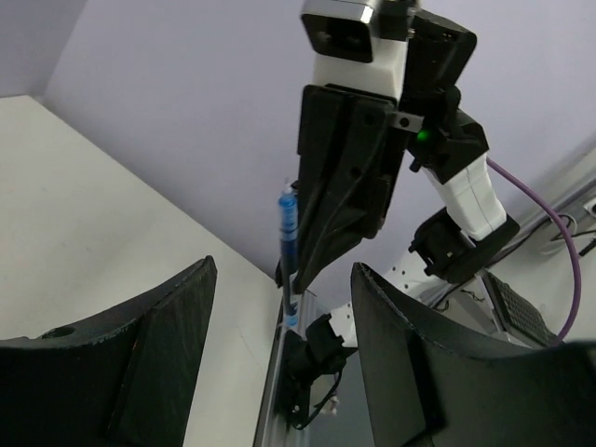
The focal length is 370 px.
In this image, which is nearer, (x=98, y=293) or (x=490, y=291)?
(x=98, y=293)

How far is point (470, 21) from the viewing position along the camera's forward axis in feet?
2.30

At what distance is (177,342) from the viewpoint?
0.342 feet

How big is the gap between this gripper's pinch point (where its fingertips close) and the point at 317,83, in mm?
148

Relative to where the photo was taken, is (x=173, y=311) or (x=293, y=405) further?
(x=293, y=405)

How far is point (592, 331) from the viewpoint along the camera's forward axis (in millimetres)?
1077

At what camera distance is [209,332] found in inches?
25.05

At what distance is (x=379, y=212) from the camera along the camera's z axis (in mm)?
258

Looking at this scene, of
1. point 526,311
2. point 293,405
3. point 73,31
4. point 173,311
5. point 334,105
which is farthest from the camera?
point 526,311

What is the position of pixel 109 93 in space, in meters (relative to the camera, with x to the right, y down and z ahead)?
(-0.409, -0.289, 0.789)

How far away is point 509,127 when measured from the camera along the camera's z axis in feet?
2.58

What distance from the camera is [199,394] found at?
1.761 ft

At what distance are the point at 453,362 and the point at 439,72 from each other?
274 millimetres

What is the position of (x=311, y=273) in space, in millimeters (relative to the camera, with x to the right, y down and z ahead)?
(9, 29, 226)

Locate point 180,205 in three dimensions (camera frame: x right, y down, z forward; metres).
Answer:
(-0.284, -0.050, 0.888)

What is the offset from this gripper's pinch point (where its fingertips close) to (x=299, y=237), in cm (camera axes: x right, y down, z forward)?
(0.8, -1.0, 7.3)

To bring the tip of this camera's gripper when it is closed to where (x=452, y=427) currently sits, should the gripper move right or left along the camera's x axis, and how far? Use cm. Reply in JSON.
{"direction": "right", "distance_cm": 3.1}

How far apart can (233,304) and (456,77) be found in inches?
22.79

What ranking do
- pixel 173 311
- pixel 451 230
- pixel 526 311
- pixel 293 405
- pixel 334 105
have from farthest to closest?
pixel 526 311
pixel 293 405
pixel 451 230
pixel 334 105
pixel 173 311

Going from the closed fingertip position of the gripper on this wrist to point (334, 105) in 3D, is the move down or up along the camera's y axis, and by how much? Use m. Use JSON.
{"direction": "up", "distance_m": 0.091}

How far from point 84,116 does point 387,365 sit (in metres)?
0.92

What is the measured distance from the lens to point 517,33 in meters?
0.71

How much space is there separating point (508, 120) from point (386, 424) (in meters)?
0.86

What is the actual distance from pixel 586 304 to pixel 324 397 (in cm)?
86.3

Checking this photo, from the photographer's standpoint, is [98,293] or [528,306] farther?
[528,306]

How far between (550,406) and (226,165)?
839mm

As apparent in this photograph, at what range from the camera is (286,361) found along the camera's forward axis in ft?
2.27
